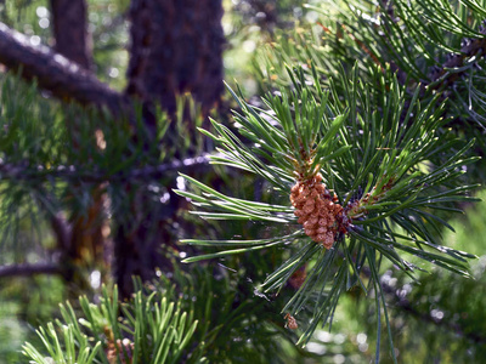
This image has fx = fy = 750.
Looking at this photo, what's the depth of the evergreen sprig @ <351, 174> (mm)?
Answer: Looks like 363 millimetres.
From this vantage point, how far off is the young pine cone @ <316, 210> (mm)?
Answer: It's 333 millimetres away.
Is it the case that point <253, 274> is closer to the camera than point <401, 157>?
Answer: nope
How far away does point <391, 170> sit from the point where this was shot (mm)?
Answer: It's 327 millimetres away.
